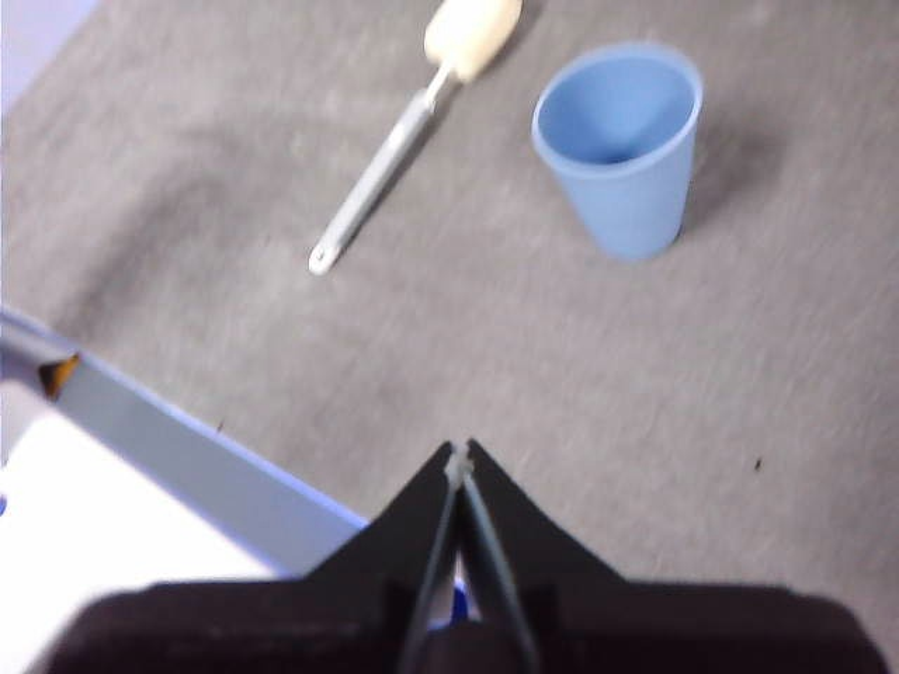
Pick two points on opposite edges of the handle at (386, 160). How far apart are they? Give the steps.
Actual size: about 16.6 cm
Opposite edges: (313, 271), (430, 96)
Size in the image = sqrt((430 - 313)^2 + (271 - 96)^2) = 211 px
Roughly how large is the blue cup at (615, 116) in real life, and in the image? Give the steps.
Actual size: about 10.9 cm
Opposite edges: (596, 240), (627, 43)
Size in the image = sqrt((627 - 596)^2 + (240 - 43)^2) = 199 px
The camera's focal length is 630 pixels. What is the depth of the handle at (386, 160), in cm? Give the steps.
Distance from the camera = focal length * actual size / size in the image = 630 * 16.6 / 211 = 49.6 cm
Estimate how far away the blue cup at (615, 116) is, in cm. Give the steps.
Distance from the camera = focal length * actual size / size in the image = 630 * 10.9 / 199 = 34.5 cm
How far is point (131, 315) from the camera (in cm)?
53.7
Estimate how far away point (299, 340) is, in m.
0.465
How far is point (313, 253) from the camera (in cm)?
49.0
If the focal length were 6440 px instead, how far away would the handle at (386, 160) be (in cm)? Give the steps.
Distance from the camera = focal length * actual size / size in the image = 6440 * 16.6 / 211 = 506.7 cm
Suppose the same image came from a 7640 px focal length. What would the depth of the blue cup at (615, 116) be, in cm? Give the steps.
Distance from the camera = focal length * actual size / size in the image = 7640 * 10.9 / 199 = 418.5 cm
